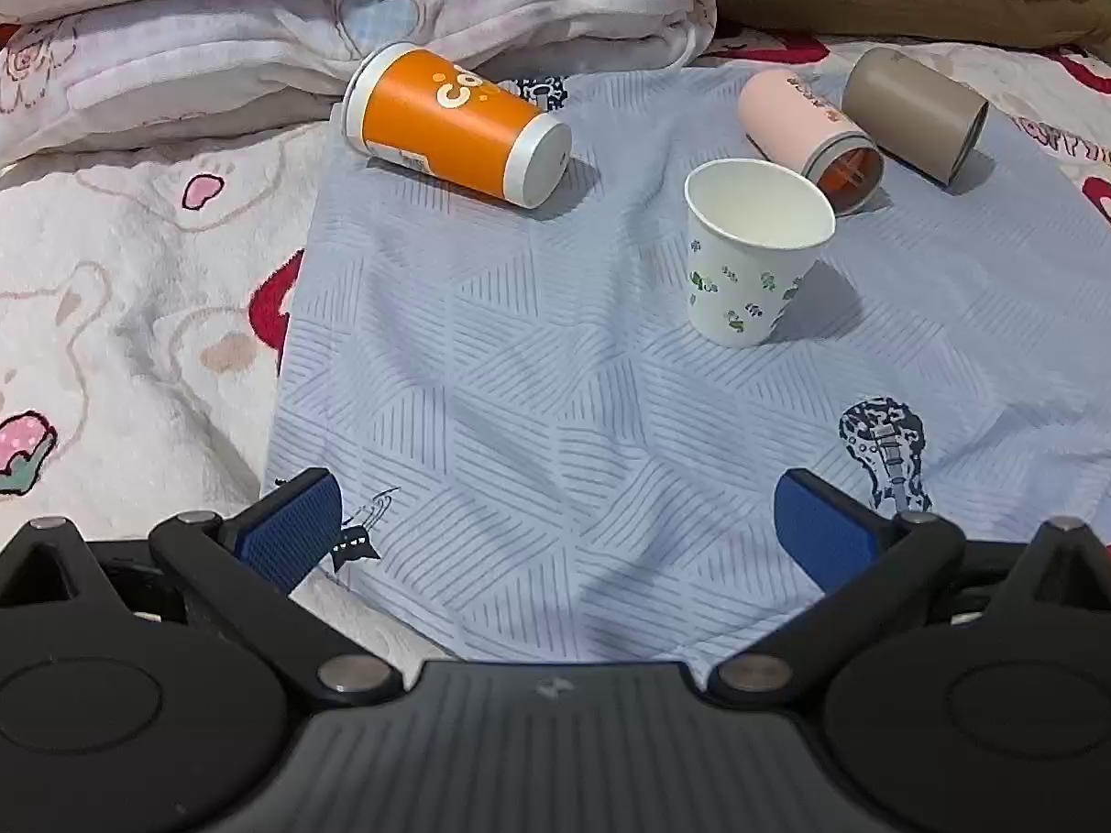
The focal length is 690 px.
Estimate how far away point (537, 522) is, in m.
0.294
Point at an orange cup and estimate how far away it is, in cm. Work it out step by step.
Pixel: (416, 111)
Endpoints: (435, 176), (479, 77)
Span in the image = √((479 - 435)² + (176 - 77)²) = 108 px
Physical span ≈ 7.0 cm
Depth = focal length · physical span / span in the image = 690 · 7.0 / 108 = 44.7 cm
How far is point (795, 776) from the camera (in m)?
0.046
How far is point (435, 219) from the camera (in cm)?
43.5
